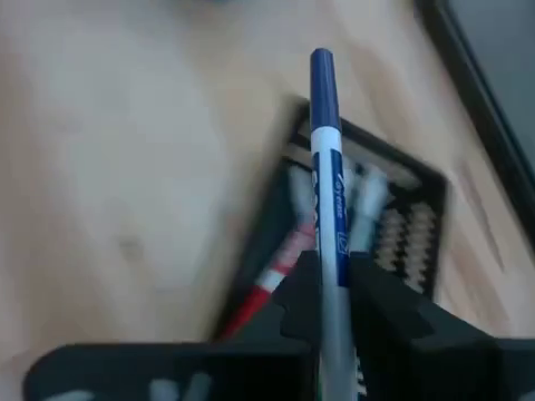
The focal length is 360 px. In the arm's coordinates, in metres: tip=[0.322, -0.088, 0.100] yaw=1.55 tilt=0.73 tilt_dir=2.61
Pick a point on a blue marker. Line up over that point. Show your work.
Blue marker: pixel (338, 372)
Going straight down, the gripper lands at: (246, 278)
Error right in the image ≈ -0.008 m (measured parallel to the ground, though from here the point appears right of the landing spot)
Error up in the image ≈ -0.027 m
Image right, in the arm's axes = (cos(yaw), sin(yaw)) = (cos(1.55), sin(1.55)) = (0.021, 1.000)
Image up, in the arm's axes = (-sin(yaw), cos(yaw)) = (-1.000, 0.021)
Move = error right * image right + error up * image up = -0.008 * (0.021, 1.000) + (-0.027) * (-1.000, 0.021) = (0.027, -0.009) m
New position = tip + move = (0.322, -0.088) + (0.027, -0.009) = (0.349, -0.097) m
Length of the move = sqrt(0.027^2 + (-0.009)^2) = 0.028 m
Lined up before the move (within 0.02 m)? 0.028 >= 0.02, so no
